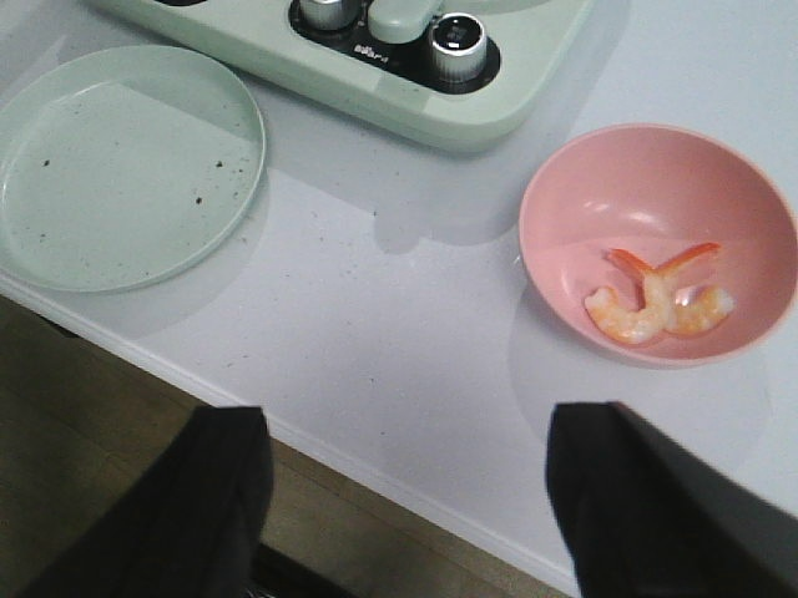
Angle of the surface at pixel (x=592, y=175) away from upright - 27 degrees
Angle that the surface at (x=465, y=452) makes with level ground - 0 degrees
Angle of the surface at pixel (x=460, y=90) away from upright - 78 degrees
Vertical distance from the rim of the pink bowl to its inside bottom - 5.1 centimeters
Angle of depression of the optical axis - 67 degrees
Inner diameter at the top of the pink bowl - 12.6 centimeters
